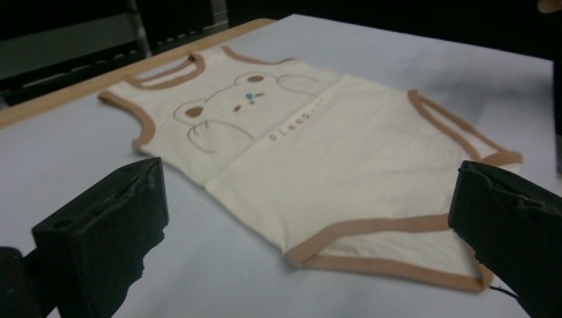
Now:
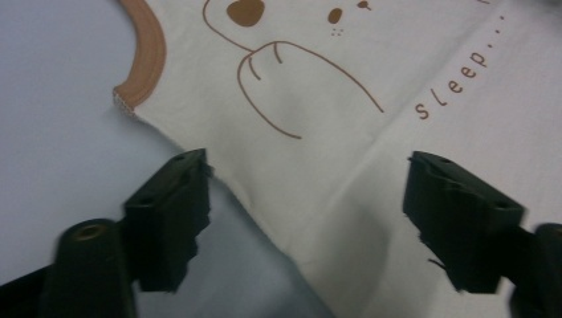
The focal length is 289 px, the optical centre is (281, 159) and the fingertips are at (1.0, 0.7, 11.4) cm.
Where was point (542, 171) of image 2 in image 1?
[327, 152]
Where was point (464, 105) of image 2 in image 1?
[294, 133]
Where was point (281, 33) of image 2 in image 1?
[210, 117]
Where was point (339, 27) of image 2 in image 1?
[238, 112]
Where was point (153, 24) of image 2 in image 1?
[149, 120]
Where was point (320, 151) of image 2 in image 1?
[222, 155]
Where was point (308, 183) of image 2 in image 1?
[215, 166]
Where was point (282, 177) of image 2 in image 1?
[203, 165]
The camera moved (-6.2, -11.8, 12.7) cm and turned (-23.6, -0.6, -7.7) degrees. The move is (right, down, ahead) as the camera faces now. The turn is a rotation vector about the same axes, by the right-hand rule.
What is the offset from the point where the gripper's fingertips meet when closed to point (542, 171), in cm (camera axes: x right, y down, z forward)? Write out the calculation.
In image 1: (327, 152)
Lens distortion: small
Corrected for the turn = (327, 152) rotated by (23.6, 0.6, 7.7) degrees = (344, 32)
Parallax in x = 344 − 542 = -198 px
Pixels from centre = 344 − 281 = 63 px
Depth = (focal length × move right − pixels from centre × move ahead) / parallax = (289 × (-6.2) − 63 × 12.7) / (-198) = (-1791.8 − 800.1) / (-198) = -2591.9 / (-198) = 13.1 cm
Right of the camera ≈ 12.0 cm
Down from the camera ≈ 0.6 cm
From the fingertips = (right, down, depth) − fingertips = (12.0, 0.6, 13.1) − (1.0, 0.7, 11.4) = (11.0, -0.1, 1.7) cm
Between the fingers? no
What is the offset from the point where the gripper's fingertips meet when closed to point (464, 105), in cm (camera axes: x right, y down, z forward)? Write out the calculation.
In image 1: (294, 133)
Lens distortion: small
Corrected for the turn = (294, 133) rotated by (23.6, 0.6, 7.7) degrees = (312, 4)
Parallax in x = 312 − 464 = -152 px
Pixels from centre = 312 − 281 = 31 px
Depth = (focal length × move right − pixels from centre × move ahead) / parallax = (289 × (-6.2) − 31 × 12.7) / (-152) = (-1791.8 − 393.7) / (-152) = -2185.5 / (-152) = 14.4 cm
Right of the camera = (x − centre x) × depth / focal length = (464 − 281) × 14.4 / 289 = 9.1 cm
Down from the camera = (y − centre y) × depth / focal length = (105 − 159) × 14.4 / 289 = -2.7 cm
From the fingertips = (right, down, depth) − fingertips = (9.1, -2.7, 14.4) − (1.0, 0.7, 11.4) = (8.1, -3.4, 3.0) cm
Between the fingers? no
